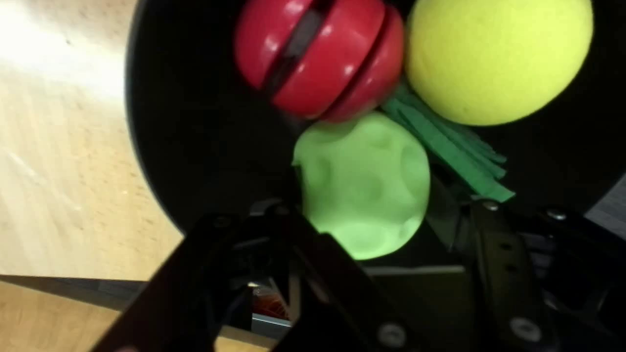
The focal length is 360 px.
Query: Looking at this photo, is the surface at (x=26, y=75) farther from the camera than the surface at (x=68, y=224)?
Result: no
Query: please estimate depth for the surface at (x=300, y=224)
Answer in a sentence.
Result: The z-distance from the camera to the surface at (x=300, y=224) is 0.106 m.
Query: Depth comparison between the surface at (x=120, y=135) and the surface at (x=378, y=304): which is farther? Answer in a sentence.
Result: Of the surface at (x=120, y=135) and the surface at (x=378, y=304), the one sitting further away is the surface at (x=120, y=135).
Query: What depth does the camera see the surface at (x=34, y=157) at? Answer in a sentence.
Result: In camera coordinates, the surface at (x=34, y=157) has a depth of 0.189 m.
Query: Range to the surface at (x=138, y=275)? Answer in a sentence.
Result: The surface at (x=138, y=275) has a depth from the camera of 0.244 m.
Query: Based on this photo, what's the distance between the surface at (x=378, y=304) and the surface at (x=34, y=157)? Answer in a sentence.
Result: From the surface at (x=378, y=304) to the surface at (x=34, y=157) it is 0.200 m.
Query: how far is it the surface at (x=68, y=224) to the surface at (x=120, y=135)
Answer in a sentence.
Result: The real-world distance between the surface at (x=68, y=224) and the surface at (x=120, y=135) is approximately 0.075 m.
